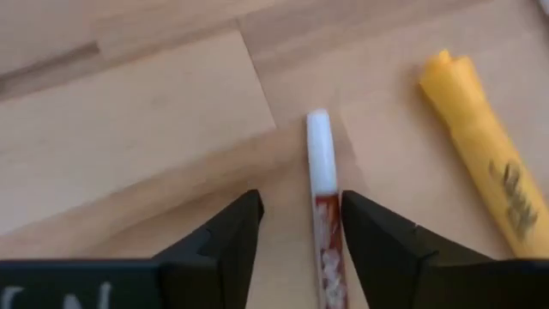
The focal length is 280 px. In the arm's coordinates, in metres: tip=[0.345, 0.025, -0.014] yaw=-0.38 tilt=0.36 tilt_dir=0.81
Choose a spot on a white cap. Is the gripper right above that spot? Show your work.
White cap: pixel (322, 172)
Spot straight below the gripper: (302, 205)
Gap right in the image ≈ 0.005 m
Gap up in the image ≈ 0.014 m
Image right, in the arm's axes = (cos(yaw), sin(yaw)) = (cos(-0.38), sin(-0.38)) = (0.929, -0.371)
Image up, in the arm's axes = (-sin(yaw), cos(yaw)) = (0.371, 0.929)
Move = gap right × image right + gap up × image up = 0.005 × (0.929, -0.371) + 0.014 × (0.371, 0.929) = (0.010, 0.011) m
Goal = tip + move = (0.345, 0.025) + (0.010, 0.011) = (0.355, 0.036) m
Distance to move = √(0.010² + 0.011²) = 0.015 m
Lined up (within 0.02 m)? 0.015 < 0.02, so yes
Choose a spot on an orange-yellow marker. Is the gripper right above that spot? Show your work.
Orange-yellow marker: pixel (450, 84)
Spot straight below the gripper: (302, 205)
Gap right in the image ≈ 0.054 m
Gap up in the image ≈ 0.046 m
Image right, in the arm's axes = (cos(yaw), sin(yaw)) = (cos(-0.38), sin(-0.38)) = (0.929, -0.371)
Image up, in the arm's axes = (-sin(yaw), cos(yaw)) = (0.371, 0.929)
Move = gap right × image right + gap up × image up = 0.054 × (0.929, -0.371) + 0.046 × (0.371, 0.929) = (0.067, 0.023) m
Goal = tip + move = (0.345, 0.025) + (0.067, 0.023) = (0.412, 0.048) m
Distance to move = √(0.067² + 0.023²) = 0.071 m
Lined up (within 0.02 m)? 0.071 ≥ 0.02, so no
